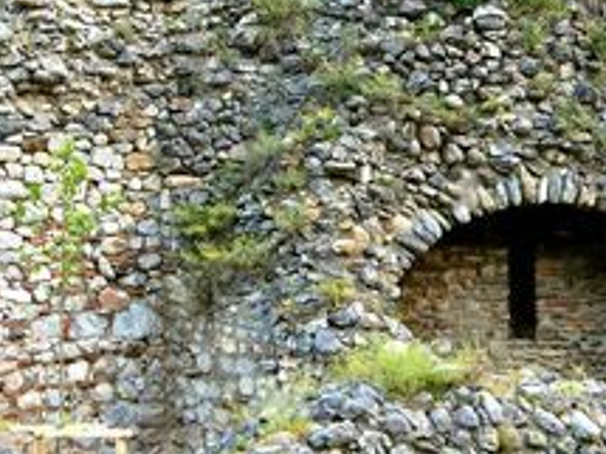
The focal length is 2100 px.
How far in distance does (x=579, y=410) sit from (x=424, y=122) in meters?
5.77

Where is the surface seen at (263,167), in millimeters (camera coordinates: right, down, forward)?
(-393, -593, 21109)

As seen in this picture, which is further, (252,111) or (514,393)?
(252,111)

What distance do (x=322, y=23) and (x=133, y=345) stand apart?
3884 millimetres

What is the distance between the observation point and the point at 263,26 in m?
22.0

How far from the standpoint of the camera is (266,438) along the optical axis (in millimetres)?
15161

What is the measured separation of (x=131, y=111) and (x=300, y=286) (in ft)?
9.89

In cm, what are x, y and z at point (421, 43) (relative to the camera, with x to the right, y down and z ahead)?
(122, -190, 2170)

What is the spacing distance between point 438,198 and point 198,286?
254 cm

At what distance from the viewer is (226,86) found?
2190cm

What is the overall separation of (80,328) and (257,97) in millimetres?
2995

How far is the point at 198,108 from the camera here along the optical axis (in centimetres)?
2183

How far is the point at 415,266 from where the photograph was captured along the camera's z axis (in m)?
22.0

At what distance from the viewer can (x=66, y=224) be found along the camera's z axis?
20.7 metres

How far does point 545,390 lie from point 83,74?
7.24m

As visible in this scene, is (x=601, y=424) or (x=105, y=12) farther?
(x=105, y=12)

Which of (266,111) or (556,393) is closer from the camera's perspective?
(556,393)

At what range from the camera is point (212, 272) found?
2084 cm

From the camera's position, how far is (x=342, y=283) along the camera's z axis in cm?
1991

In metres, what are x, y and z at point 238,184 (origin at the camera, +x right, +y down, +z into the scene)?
(-0.65, -0.43, 21.25)

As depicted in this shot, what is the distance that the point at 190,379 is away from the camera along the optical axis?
823 inches
